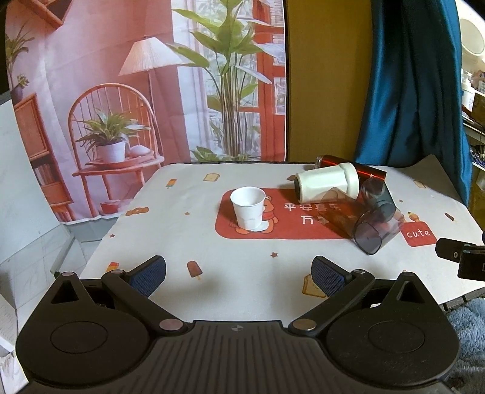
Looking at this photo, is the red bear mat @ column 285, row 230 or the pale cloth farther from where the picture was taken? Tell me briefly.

The red bear mat sits farther back.

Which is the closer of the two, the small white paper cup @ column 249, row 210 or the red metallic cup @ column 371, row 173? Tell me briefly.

the small white paper cup

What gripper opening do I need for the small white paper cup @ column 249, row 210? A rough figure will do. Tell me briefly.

Probably around 55 mm.

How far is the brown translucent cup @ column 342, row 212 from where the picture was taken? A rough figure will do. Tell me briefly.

394 mm or so.

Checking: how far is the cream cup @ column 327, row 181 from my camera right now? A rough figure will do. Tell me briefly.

448 mm, roughly.

